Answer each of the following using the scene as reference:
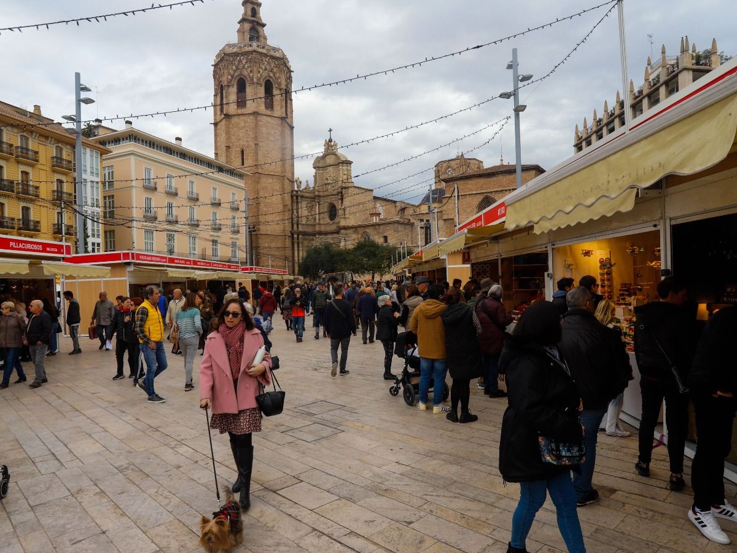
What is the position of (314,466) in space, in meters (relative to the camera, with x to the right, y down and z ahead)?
(-0.49, 1.72, 4.16)

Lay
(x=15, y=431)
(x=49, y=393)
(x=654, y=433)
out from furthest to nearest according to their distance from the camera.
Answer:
1. (x=49, y=393)
2. (x=15, y=431)
3. (x=654, y=433)

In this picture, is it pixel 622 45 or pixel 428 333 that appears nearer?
pixel 428 333

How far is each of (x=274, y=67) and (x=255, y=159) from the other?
1095 cm

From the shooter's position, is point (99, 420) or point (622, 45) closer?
point (99, 420)

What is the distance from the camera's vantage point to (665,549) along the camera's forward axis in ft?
9.03

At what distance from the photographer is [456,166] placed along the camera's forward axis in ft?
195

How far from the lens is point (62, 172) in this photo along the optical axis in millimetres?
30029

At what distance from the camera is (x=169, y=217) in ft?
124

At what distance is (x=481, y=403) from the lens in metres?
6.21

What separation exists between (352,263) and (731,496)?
49.2 metres

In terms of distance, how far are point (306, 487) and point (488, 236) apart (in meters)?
6.36

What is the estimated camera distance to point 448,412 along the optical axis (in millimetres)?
5576

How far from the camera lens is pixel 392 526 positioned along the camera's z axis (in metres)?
3.06

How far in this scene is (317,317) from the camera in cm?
1485

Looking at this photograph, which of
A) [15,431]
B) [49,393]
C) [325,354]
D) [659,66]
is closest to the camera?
[15,431]

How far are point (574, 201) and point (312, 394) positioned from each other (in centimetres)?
452

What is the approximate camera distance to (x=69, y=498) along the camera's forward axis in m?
3.66

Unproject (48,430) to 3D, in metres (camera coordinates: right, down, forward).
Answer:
(-3.83, 1.85, 5.49)

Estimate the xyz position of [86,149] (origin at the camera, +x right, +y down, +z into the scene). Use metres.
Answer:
(-19.10, -8.56, 31.75)

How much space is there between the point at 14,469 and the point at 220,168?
44.8 m

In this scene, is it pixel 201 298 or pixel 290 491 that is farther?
pixel 201 298

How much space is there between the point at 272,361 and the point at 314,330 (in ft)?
42.1
